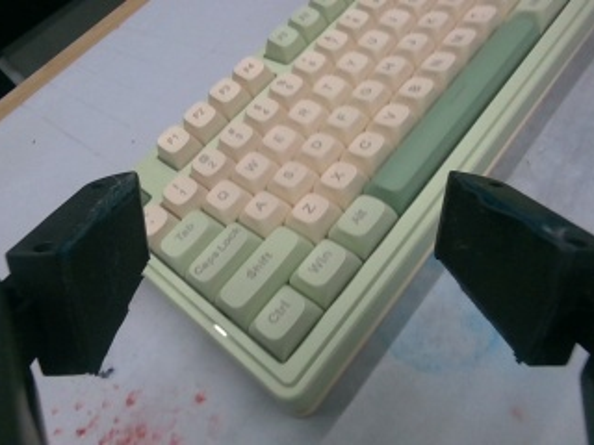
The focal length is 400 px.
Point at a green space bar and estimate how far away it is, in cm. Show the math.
Pixel: (414, 162)
Edge pixels: (439, 98), (470, 123)
Apparent span = √((470 - 439)² + (123 - 98)²) = 40 px
Physical span ≈ 1.7 cm
Depth = focal length × physical span / apparent span = 400 × 1.7 / 40 = 17.0 cm
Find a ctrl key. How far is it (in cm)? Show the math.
Pixel: (286, 319)
Edge pixels: (266, 345), (304, 297)
Apparent span = √((304 - 266)² + (345 - 297)²) = 61 px
Physical span ≈ 2.1 cm
Depth = focal length × physical span / apparent span = 400 × 2.1 / 61 = 13.8 cm
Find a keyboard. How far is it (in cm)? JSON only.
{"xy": [385, 95], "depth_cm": 18.4}
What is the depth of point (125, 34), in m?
0.384
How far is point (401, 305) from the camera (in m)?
0.156
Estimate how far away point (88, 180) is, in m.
0.269
